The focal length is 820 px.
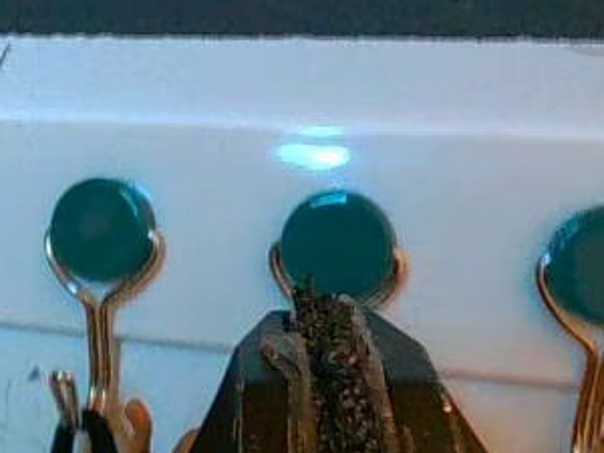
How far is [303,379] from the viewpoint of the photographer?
8.5 centimetres

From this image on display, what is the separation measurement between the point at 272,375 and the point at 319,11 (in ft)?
0.226

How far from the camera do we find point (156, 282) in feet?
0.447

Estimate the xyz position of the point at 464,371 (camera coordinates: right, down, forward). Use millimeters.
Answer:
(25, 22, 127)

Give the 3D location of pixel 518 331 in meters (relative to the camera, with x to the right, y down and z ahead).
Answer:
(0.032, 0.016, 0.125)

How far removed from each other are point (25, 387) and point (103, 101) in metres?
0.054

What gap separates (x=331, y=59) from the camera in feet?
0.429

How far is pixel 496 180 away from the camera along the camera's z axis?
12.5 cm

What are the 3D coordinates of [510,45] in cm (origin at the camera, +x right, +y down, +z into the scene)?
(3.1, -2.7, 12.5)

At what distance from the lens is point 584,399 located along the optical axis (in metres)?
0.123

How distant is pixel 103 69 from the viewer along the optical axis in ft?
0.456

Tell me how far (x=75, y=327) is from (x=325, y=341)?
67mm

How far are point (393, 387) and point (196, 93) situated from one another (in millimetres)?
69

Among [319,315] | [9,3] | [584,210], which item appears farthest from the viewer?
[9,3]

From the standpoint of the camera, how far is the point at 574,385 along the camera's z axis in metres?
0.124

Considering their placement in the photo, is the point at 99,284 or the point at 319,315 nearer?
the point at 319,315

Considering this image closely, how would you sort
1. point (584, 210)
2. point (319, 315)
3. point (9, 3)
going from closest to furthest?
point (319, 315) < point (584, 210) < point (9, 3)

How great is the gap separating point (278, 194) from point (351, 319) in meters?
0.042

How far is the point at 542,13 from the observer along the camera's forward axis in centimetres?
12.5

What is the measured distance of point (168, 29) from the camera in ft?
0.450

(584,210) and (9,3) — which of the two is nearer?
(584,210)
